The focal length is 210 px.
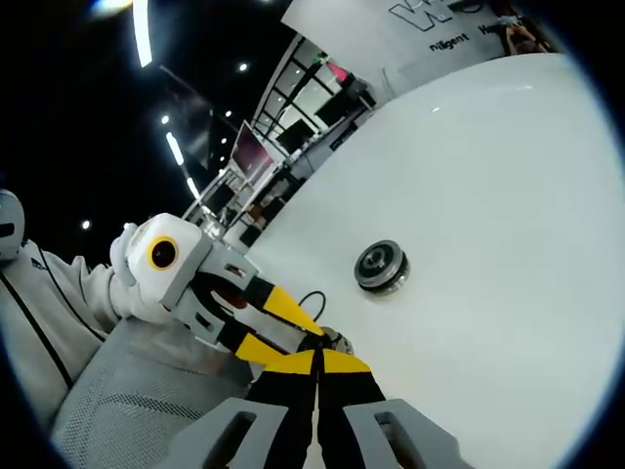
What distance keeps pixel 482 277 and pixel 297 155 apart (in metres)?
2.74

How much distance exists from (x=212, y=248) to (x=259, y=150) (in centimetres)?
68.9

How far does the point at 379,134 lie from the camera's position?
1.615ft

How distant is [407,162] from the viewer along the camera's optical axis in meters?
0.26

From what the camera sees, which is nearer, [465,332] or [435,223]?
[465,332]

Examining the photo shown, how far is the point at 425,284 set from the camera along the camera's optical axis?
0.12 m

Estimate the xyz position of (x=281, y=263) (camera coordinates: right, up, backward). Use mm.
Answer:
(-56, -25, -347)

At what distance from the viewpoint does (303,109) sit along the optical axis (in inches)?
134.22

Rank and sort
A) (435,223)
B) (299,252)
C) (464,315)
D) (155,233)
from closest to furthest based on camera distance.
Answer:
(464,315) → (155,233) → (435,223) → (299,252)

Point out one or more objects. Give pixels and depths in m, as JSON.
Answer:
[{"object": "wheel", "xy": [337, 341], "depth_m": 0.128}]

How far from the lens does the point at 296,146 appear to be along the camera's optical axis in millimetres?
2480

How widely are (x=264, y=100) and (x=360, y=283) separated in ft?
15.01

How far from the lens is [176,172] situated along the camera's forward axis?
3.25m

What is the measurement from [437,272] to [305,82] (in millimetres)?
4002

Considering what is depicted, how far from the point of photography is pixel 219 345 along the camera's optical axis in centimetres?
13.6

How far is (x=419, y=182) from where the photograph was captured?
0.688ft

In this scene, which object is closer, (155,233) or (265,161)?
(155,233)

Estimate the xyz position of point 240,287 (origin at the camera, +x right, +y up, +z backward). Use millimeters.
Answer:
(-58, -31, -153)
